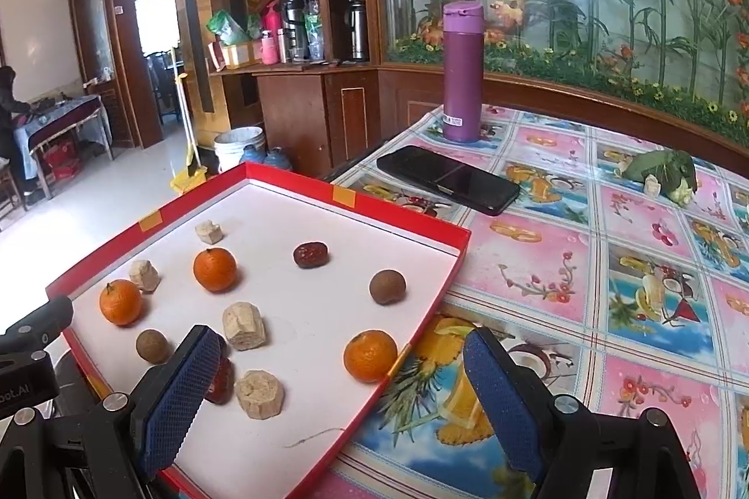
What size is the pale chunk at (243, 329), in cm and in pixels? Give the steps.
Actual size ≈ 3.1 cm
Edges: (238, 302), (248, 349)
Apparent size = √((248 − 238)² + (349 − 302)²) = 48 px
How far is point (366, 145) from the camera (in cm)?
164.2
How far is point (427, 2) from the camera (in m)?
1.229
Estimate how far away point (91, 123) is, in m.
3.087
